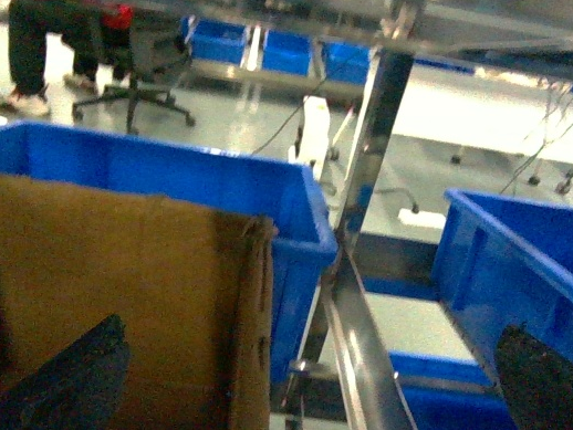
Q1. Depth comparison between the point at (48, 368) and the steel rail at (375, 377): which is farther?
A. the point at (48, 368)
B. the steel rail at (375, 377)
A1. B. the steel rail at (375, 377)

